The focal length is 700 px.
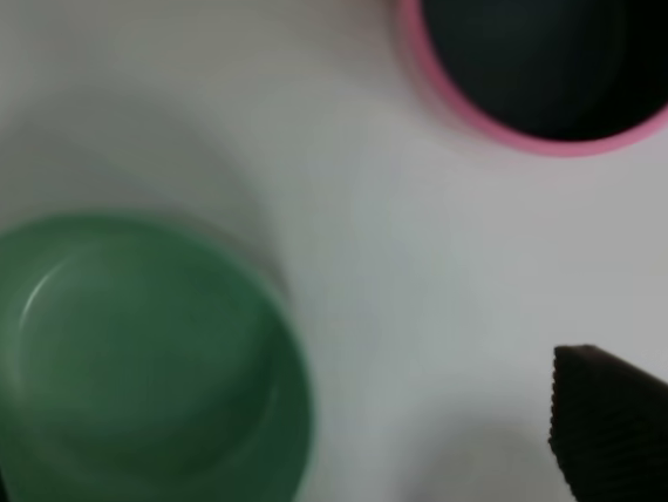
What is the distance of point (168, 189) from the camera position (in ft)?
0.916

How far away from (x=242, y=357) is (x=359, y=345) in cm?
4.7

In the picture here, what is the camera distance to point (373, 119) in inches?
10.73

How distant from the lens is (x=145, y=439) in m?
0.282

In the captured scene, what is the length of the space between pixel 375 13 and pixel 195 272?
120 mm

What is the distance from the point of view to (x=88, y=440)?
28.1 cm

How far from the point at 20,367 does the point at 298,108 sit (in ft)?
0.484

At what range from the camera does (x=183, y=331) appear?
27.8 cm

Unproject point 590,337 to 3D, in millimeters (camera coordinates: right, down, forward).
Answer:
(101, 34, 280)

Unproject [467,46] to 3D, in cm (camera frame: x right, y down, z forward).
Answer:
(5.1, -7.8, 27.3)

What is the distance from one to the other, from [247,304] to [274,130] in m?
0.068

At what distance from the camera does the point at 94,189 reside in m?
0.280

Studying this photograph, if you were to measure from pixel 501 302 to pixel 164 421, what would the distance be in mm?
142

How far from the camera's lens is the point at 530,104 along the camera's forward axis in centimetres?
27.3

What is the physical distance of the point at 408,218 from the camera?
277 millimetres

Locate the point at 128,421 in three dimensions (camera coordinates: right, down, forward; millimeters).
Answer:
(-82, 68, 282)

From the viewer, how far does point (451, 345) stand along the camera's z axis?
0.923ft

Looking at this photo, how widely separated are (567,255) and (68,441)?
0.687ft
